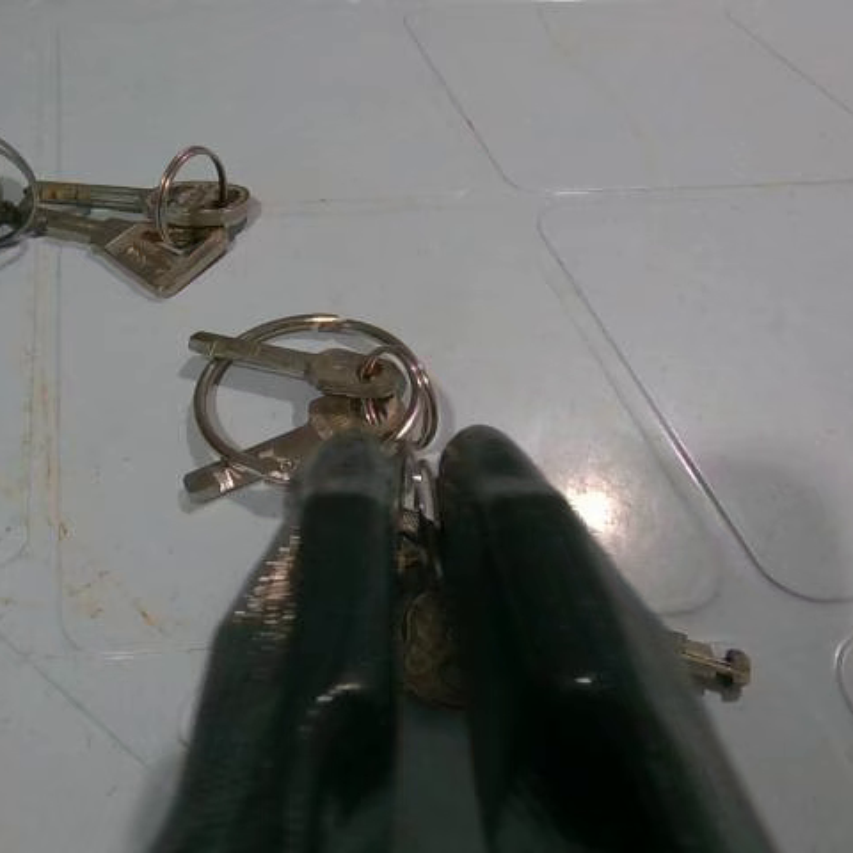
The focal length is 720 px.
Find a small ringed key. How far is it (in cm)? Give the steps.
Pixel: (331, 372)
Opposite edges: (191, 349), (398, 381)
Span in pixels = √((398 - 191)² + (381 - 349)²) = 209 px
True span ≈ 4.0 cm
Depth = focal length · true span / span in pixels = 720 · 4.0 / 209 = 13.8 cm
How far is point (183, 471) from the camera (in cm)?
11.9
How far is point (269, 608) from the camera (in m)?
0.072
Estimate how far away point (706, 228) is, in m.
0.166
